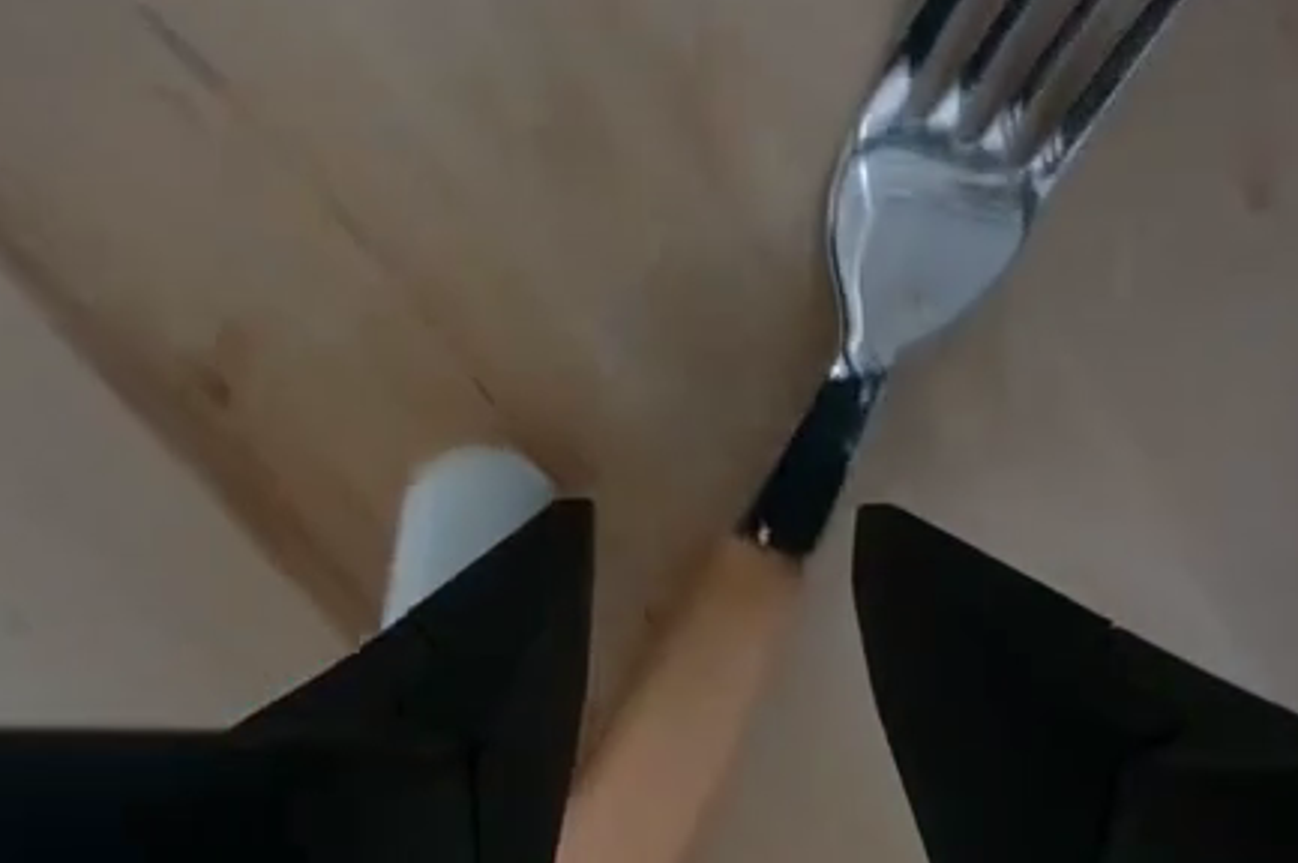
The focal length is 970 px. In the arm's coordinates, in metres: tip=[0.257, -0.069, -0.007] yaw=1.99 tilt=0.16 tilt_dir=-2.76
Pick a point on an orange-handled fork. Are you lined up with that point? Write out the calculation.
Orange-handled fork: at (714, 678)
Where the gripper would land: (738, 536)
Gap right in the image: about -0.003 m
Gap up in the image: about -0.018 m
Image right, in the arm's axes = (cos(yaw), sin(yaw)) = (cos(1.99), sin(1.99)) = (-0.407, 0.913)
Image up, in the arm's axes = (-sin(yaw), cos(yaw)) = (-0.913, -0.407)
Move = gap right * image right + gap up * image up = -0.003 * (-0.407, 0.913) + (-0.018) * (-0.913, -0.407) = (0.018, 0.005) m
Target = tip + move = (0.257, -0.069) + (0.018, 0.005) = (0.275, -0.064) m
Length of the move = sqrt(0.018^2 + 0.005^2) = 0.019 m
Lined up (within 0.02 m)? 0.019 < 0.02, so yes
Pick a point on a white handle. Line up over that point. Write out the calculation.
White handle: at (463, 513)
Where the gripper would land: (738, 536)
Gap right in the image: about -0.032 m
Gap up in the image: about 0.004 m
Image right, in the arm's axes = (cos(yaw), sin(yaw)) = (cos(1.99), sin(1.99)) = (-0.407, 0.913)
Image up, in the arm's axes = (-sin(yaw), cos(yaw)) = (-0.913, -0.407)
Move = gap right * image right + gap up * image up = -0.032 * (-0.407, 0.913) + 0.004 * (-0.913, -0.407) = (0.009, -0.031) m
Target = tip + move = (0.257, -0.069) + (0.009, -0.031) = (0.266, -0.100) m
Length of the move = sqrt(0.009^2 + (-0.031)^2) = 0.032 m
Lined up to begin with (within 0.02 m)? 0.032 >= 0.02, so no
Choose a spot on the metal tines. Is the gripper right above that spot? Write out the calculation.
Metal tines: at (999, 43)
Where the gripper would land: (738, 536)
Gap right in the image: about 0.027 m
Gap up in the image: about 0.056 m
Image right, in the arm's axes = (cos(yaw), sin(yaw)) = (cos(1.99), sin(1.99)) = (-0.407, 0.913)
Image up, in the arm's axes = (-sin(yaw), cos(yaw)) = (-0.913, -0.407)
Move = gap right * image right + gap up * image up = 0.027 * (-0.407, 0.913) + 0.056 * (-0.913, -0.407) = (-0.062, 0.002) m
Target = tip + move = (0.257, -0.069) + (-0.062, 0.002) = (0.195, -0.067) m
Length of the move = sqrt((-0.062)^2 + 0.002^2) = 0.062 m
Lined up (within 0.02 m)? 0.062 >= 0.02, so no
